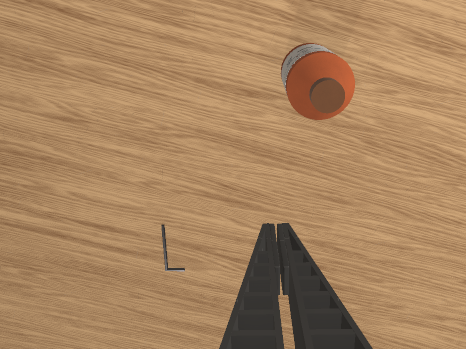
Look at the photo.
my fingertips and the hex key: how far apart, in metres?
0.432 meters.

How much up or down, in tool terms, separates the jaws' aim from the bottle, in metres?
0.035 meters up.

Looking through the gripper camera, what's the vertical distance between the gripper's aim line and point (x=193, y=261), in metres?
0.253 meters down.

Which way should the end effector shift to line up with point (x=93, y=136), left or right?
Left.

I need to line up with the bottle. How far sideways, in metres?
0.050 meters right.

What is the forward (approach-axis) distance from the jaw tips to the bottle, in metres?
0.203 meters.

